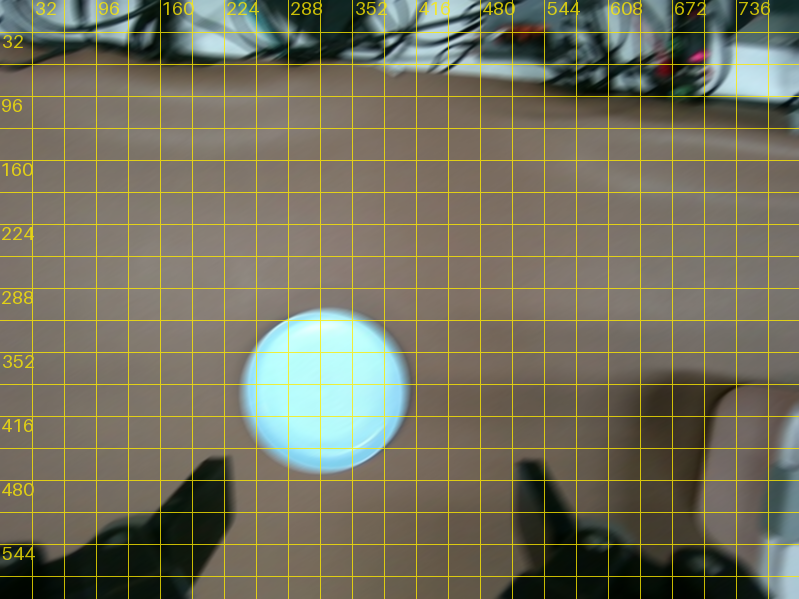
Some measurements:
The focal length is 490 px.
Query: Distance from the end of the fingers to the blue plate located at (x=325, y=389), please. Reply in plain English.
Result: The Euclidean distance from the gripper fingertips to the blue plate located at (x=325, y=389) is 41.2 centimetres.
